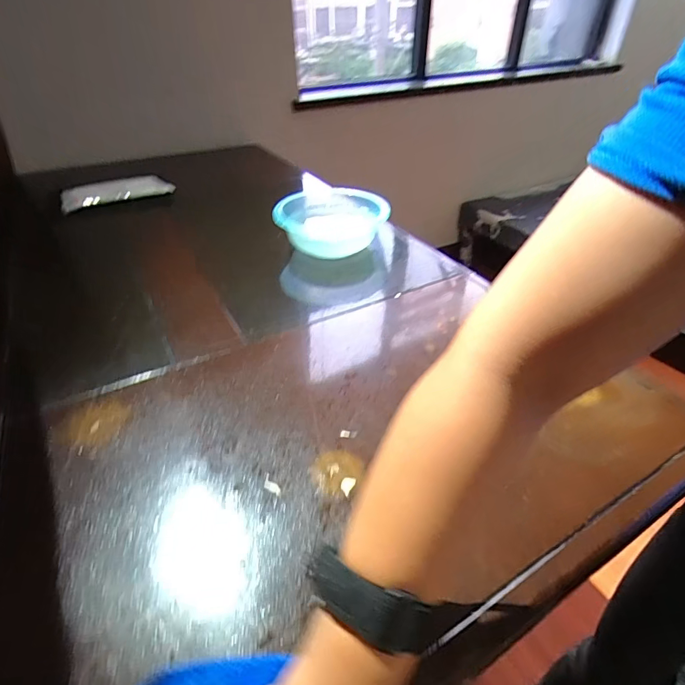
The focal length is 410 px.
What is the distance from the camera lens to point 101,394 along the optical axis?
18.65 inches

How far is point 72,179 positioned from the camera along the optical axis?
3.429 feet

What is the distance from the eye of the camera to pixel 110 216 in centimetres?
86.6

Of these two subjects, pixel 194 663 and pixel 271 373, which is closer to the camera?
pixel 194 663

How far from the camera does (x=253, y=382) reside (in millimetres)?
485

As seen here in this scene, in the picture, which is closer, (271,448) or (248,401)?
(271,448)

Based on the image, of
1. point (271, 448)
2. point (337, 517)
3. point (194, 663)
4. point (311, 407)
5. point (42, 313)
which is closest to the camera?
point (194, 663)

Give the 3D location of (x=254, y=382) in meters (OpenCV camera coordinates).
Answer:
(-0.103, 0.047, 0.485)

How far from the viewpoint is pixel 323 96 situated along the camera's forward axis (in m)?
1.326

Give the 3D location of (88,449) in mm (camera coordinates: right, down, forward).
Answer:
(-249, 105, 407)

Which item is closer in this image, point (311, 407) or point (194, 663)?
point (194, 663)

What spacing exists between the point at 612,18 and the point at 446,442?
2317 millimetres

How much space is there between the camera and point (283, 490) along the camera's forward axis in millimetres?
379

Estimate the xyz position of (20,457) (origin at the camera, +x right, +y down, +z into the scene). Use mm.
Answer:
(-332, 118, 426)

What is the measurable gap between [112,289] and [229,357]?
34.3 centimetres

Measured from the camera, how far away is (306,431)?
0.430 metres

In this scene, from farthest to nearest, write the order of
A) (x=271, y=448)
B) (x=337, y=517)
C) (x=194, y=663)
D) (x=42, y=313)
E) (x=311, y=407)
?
(x=42, y=313)
(x=311, y=407)
(x=271, y=448)
(x=337, y=517)
(x=194, y=663)

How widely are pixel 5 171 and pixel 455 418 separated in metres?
1.167

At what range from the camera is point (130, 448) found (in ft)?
1.357

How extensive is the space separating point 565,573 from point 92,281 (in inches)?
30.76

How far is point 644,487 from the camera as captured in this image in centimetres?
37.8

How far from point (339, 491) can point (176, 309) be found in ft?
1.186

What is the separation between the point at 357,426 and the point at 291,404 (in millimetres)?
79
